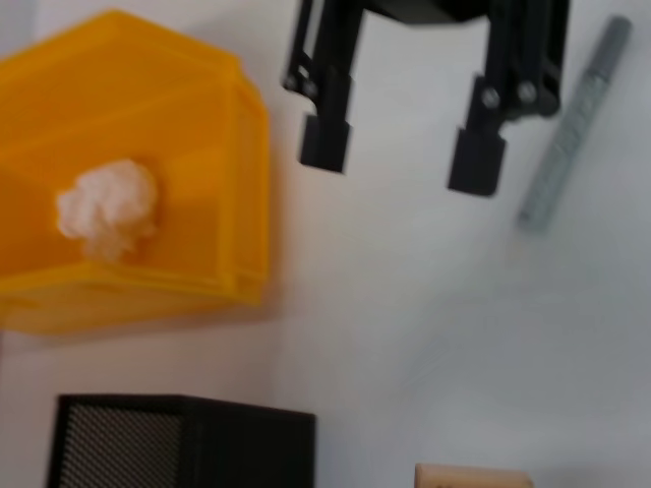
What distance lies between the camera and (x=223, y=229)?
315 mm

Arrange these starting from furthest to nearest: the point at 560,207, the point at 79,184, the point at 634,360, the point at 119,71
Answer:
the point at 79,184 > the point at 119,71 > the point at 560,207 > the point at 634,360

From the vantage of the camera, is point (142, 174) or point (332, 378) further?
point (142, 174)

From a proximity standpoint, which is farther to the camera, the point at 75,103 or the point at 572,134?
the point at 75,103

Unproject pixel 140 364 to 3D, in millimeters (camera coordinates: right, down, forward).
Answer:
(-113, 75, 398)

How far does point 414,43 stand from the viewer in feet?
1.212

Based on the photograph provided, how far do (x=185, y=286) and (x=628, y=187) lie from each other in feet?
0.694

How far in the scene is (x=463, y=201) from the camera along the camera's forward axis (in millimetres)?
327

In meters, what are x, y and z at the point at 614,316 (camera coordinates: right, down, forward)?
(0.132, 0.031, 0.278)

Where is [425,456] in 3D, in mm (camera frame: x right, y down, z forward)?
(52, 101, 299)

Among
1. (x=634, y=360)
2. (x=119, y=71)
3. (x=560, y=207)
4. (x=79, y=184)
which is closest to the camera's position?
(x=634, y=360)

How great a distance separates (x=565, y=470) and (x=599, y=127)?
162mm

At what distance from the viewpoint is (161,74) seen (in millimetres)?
347

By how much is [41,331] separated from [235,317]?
0.150 metres

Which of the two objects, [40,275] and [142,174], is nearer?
[40,275]

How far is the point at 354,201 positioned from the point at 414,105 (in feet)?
0.214

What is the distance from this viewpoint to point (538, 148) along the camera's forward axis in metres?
0.316

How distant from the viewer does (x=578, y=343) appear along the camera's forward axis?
0.282 metres

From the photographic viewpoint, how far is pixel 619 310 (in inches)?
10.92

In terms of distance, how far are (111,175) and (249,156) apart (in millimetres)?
100

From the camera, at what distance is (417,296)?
32.4 centimetres

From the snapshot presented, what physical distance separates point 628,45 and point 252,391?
0.268 m

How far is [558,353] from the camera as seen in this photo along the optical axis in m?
0.284
